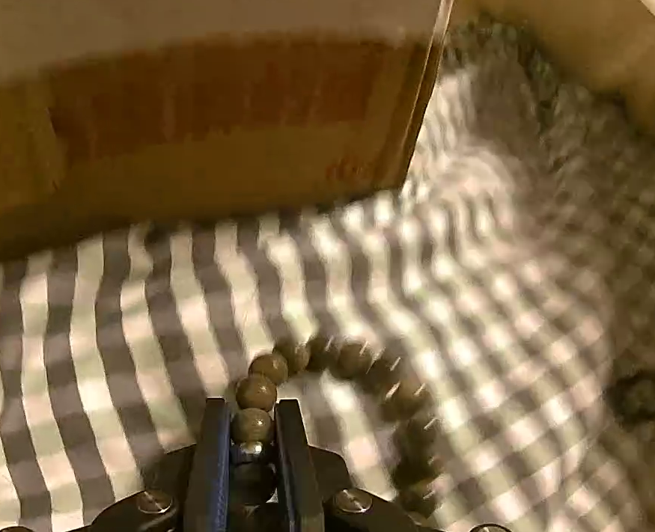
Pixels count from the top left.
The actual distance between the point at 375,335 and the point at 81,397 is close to 9.4 centimetres.
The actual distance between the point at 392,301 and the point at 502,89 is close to 22.7 centimetres.
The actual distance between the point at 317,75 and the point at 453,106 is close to 18.1 centimetres.
